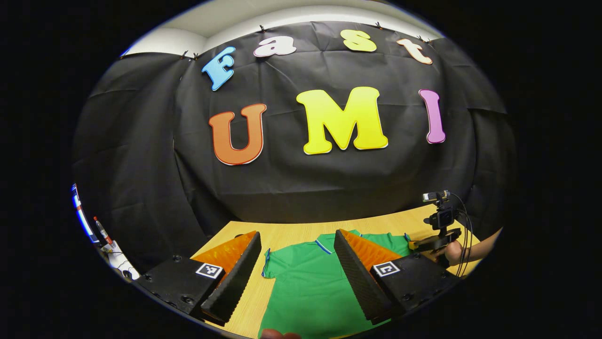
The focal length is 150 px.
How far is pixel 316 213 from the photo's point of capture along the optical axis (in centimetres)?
63.6

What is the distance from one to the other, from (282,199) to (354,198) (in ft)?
1.03

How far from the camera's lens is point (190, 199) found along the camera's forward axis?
0.66 meters

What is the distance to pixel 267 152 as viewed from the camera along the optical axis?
609 mm

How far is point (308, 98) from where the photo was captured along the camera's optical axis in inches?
21.46

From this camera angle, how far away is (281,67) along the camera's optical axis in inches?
20.76

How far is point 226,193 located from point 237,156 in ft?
0.72

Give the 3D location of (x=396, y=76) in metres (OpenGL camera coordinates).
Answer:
(0.462, 0.526, -0.462)

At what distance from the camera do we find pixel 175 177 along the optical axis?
1.982 feet

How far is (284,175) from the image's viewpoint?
0.62 m

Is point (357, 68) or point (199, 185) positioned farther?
point (199, 185)

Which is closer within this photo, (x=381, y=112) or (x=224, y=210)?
(x=381, y=112)

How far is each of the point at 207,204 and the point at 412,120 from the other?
1118 mm

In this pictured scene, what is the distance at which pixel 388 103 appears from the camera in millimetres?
505

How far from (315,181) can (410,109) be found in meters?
0.58

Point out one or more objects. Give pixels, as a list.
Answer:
- shirt (305,287)

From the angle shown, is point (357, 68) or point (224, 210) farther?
point (224, 210)

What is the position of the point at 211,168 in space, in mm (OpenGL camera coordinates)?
(-442, 24, -657)
